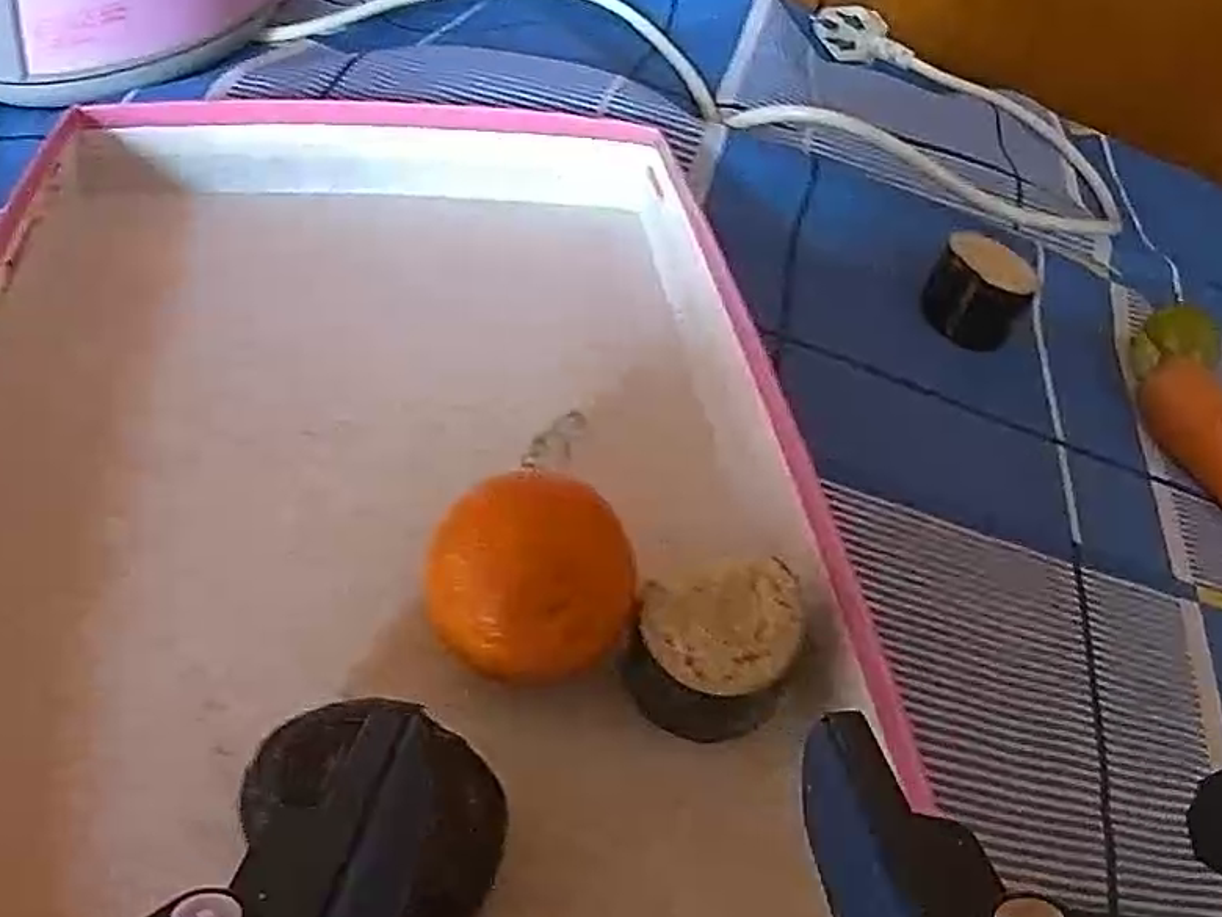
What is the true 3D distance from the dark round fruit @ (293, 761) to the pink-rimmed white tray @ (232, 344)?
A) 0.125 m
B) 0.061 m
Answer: A) 0.125 m
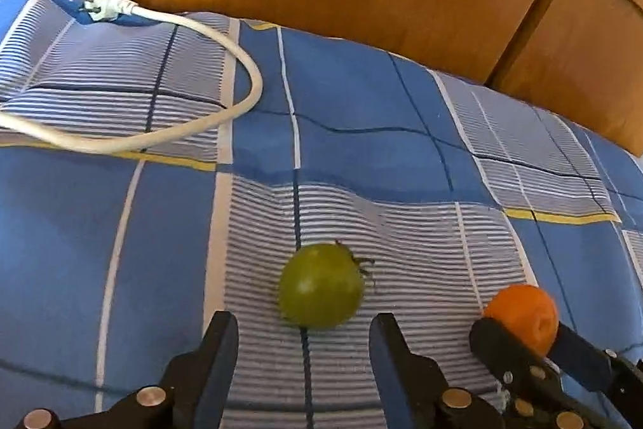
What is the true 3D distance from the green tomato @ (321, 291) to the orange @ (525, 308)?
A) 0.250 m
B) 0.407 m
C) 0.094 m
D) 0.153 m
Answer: C) 0.094 m
